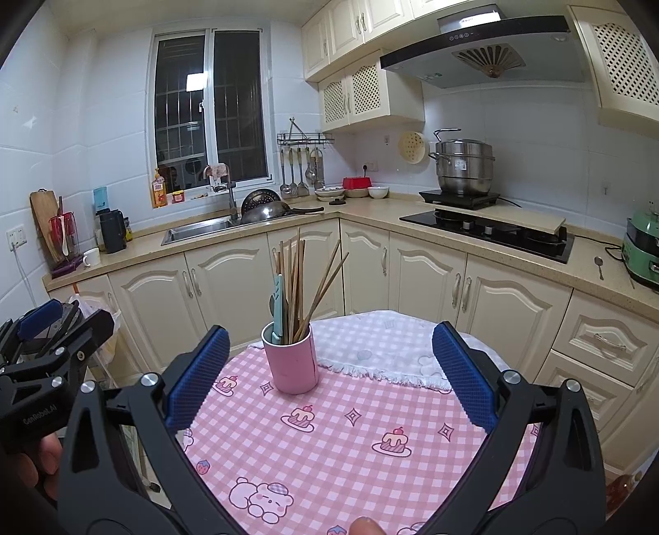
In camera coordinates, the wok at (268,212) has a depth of 1371 millimeters.
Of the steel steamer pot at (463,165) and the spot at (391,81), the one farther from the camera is the spot at (391,81).
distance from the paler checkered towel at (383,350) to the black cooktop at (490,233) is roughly 630 millimeters
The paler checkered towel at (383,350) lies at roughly 467 millimeters from the camera.
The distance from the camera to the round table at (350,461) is 252 millimeters.
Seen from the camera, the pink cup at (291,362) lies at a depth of 355 millimeters.
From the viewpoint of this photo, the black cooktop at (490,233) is 791 millimeters away.
